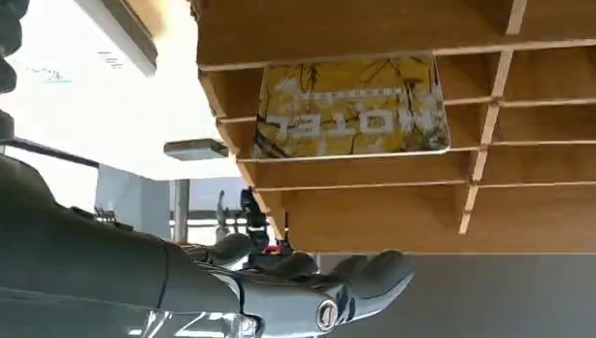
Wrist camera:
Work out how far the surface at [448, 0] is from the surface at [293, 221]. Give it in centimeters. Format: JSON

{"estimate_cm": 15.3}

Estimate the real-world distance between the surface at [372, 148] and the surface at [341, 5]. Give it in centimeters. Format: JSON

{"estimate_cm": 5.3}

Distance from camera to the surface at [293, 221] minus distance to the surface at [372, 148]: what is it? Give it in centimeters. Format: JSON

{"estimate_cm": 13.5}

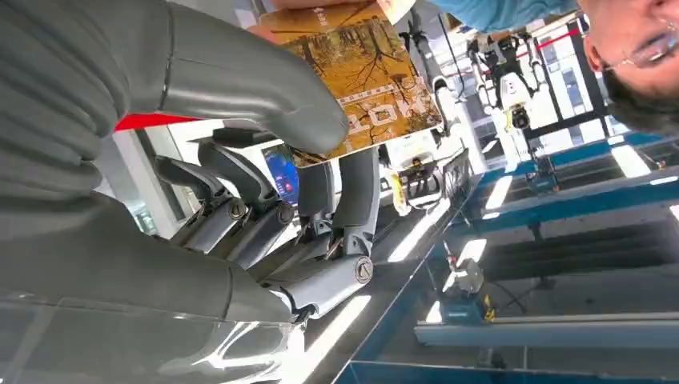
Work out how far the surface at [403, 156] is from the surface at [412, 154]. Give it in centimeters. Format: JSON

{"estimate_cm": 5.7}

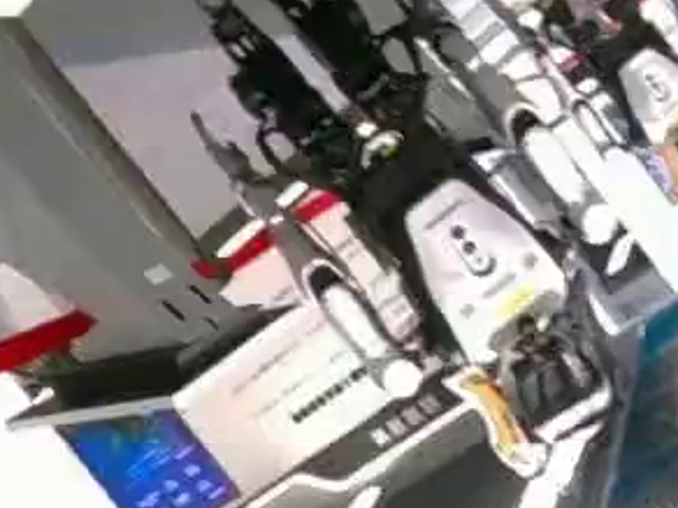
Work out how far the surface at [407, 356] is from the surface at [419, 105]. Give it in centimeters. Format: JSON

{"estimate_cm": 59.1}

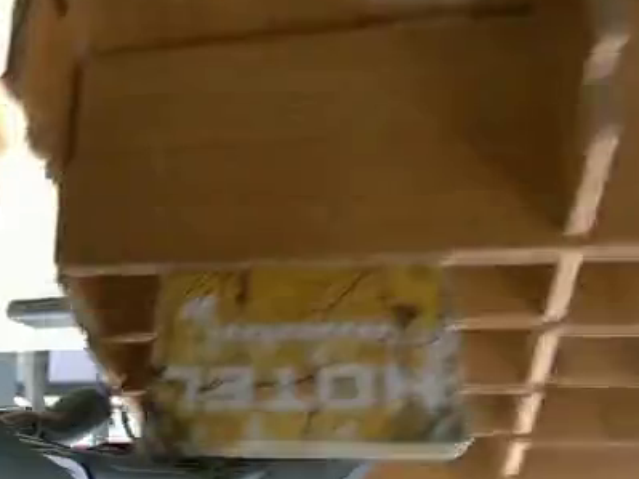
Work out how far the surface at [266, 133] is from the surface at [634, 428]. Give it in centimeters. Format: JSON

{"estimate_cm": 12.3}

